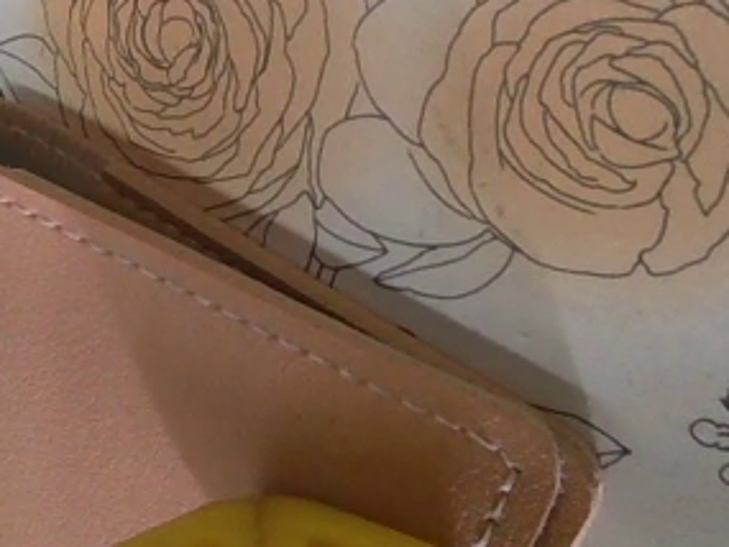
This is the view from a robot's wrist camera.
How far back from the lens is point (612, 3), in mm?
That's 76 mm.
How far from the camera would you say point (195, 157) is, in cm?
Maybe 10.1 cm.
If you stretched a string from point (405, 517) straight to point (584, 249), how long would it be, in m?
Straight line: 0.028 m.
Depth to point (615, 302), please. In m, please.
It's about 0.084 m away.
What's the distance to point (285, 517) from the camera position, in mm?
The depth is 87 mm.
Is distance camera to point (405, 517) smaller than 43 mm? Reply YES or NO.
NO
